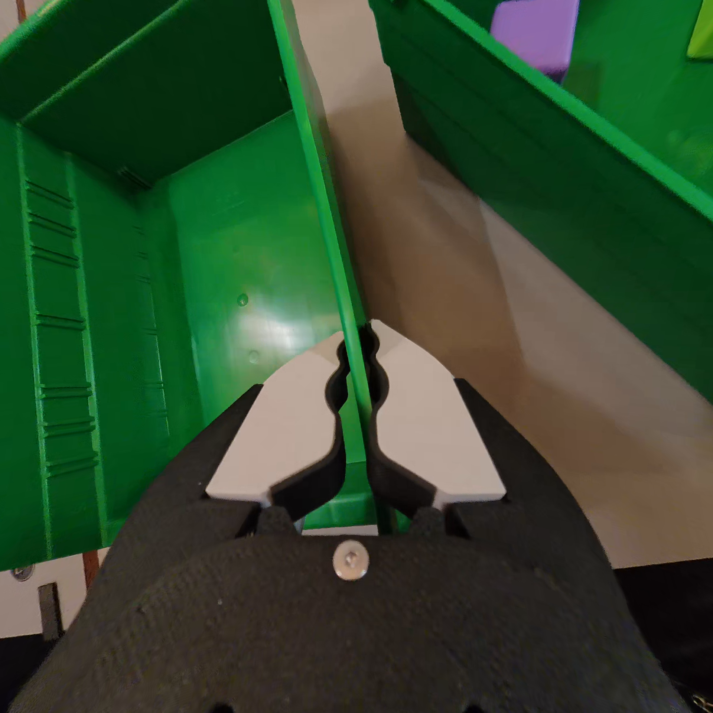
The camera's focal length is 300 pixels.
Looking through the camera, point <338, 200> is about 15.4 cm away.
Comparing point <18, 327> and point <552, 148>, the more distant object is point <18, 327>.
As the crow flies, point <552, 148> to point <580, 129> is 1.6 cm.
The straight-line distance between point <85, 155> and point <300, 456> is 30.6 cm.
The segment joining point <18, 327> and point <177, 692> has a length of 23.1 cm.
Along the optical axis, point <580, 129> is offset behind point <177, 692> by 6.2 cm.
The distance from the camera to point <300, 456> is 7.2 cm.
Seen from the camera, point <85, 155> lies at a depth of 22.8 cm.
